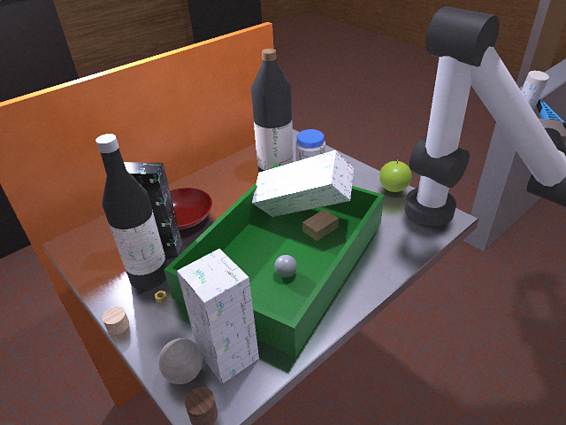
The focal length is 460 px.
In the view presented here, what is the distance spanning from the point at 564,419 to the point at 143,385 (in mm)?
1332

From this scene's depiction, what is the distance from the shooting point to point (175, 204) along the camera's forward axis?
1.049 meters

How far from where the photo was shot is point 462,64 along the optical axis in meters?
0.763

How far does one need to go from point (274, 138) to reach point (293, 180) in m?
0.159

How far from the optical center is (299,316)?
700 millimetres

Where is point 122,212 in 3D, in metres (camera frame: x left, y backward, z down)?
(0.262, -0.742, -0.001)

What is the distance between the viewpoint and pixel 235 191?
1.094 meters

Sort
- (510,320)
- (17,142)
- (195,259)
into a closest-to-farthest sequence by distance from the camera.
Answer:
(195,259) < (17,142) < (510,320)

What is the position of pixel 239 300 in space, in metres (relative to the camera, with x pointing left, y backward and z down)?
(0.060, -0.624, 0.121)

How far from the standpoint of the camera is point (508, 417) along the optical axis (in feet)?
4.615

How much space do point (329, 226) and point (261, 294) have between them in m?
0.215

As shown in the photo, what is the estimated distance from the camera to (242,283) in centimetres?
61.2

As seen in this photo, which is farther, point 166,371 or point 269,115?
point 269,115

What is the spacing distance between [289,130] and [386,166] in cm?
23.7

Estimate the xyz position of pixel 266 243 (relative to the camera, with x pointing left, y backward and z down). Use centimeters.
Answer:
(3.4, -94.2, 6.3)

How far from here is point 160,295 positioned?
0.841m

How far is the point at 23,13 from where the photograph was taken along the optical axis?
5.597 ft

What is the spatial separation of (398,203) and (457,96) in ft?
0.987

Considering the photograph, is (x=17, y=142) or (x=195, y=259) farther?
(x=17, y=142)

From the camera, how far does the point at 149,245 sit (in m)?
0.803

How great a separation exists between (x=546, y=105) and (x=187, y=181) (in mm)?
906

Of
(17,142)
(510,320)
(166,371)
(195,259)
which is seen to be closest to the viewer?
(166,371)
